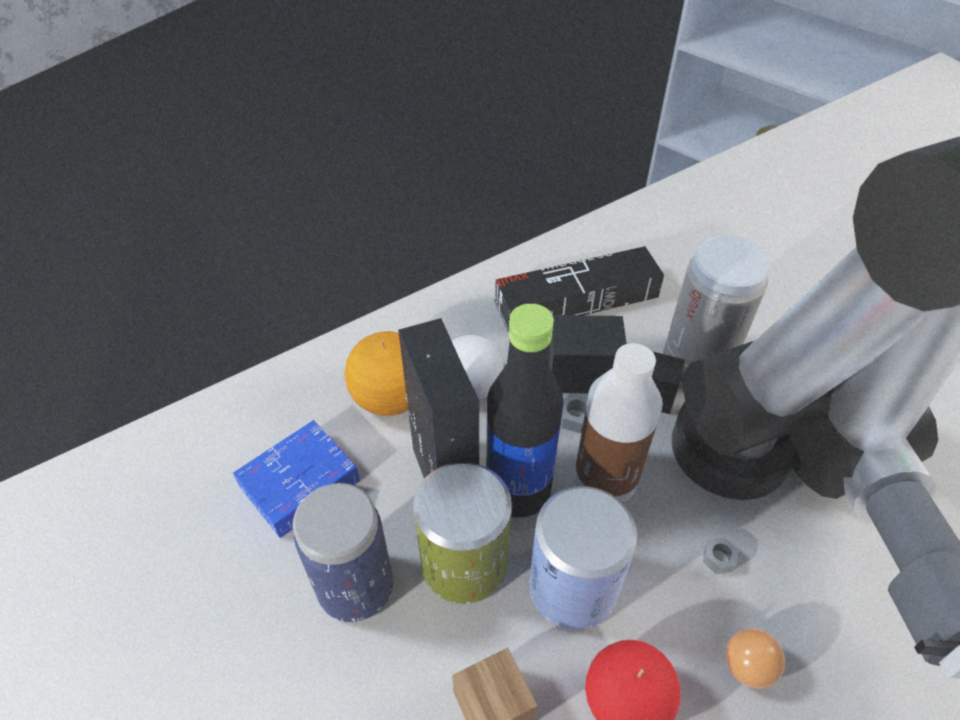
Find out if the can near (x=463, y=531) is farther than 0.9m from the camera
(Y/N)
N
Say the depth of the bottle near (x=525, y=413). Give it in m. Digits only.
0.571
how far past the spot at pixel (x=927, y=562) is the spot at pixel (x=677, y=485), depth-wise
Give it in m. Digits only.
0.162
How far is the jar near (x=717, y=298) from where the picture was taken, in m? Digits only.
0.680
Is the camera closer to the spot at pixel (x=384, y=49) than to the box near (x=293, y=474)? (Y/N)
N
